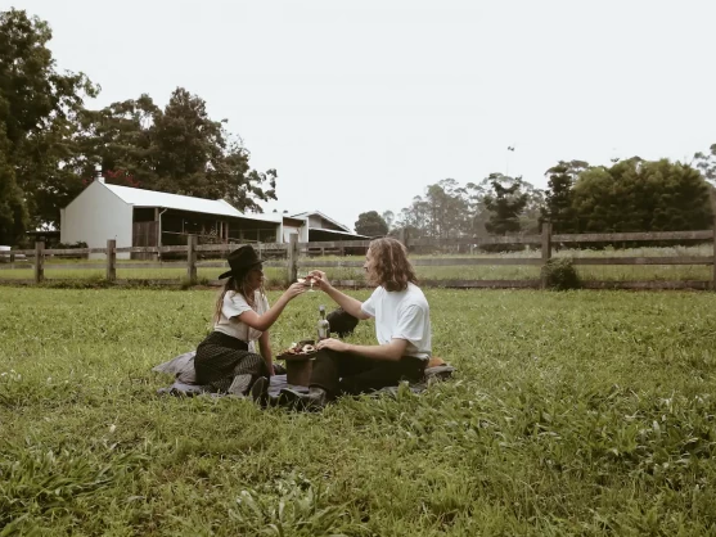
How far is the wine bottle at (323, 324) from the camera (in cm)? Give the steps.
Edges: (323, 305), (323, 339)
Actual size ~ 24.7 cm
Size in the image = 339 - 305 = 34 px
Focal length ~ 620 px
Depth = focal length * actual size / size in the image = 620 * 24.7 / 34 = 450.4 cm
